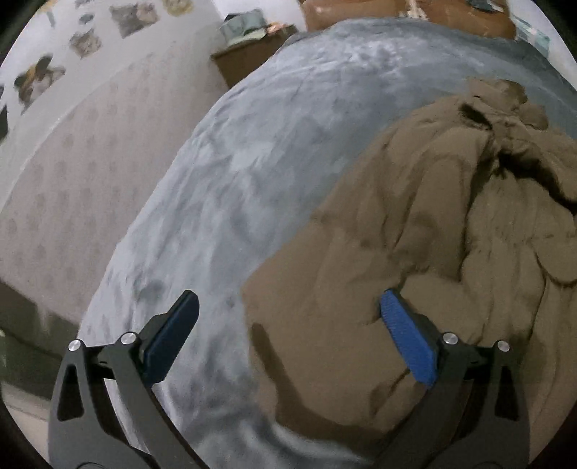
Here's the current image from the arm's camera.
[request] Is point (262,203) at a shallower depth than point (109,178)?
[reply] Yes.
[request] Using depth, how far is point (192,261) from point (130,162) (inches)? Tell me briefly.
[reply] Point (192,261) and point (130,162) sit about 43.2 in from each other.
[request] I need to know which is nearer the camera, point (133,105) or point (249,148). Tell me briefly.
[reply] Between point (133,105) and point (249,148), the one closer to the camera is point (249,148).
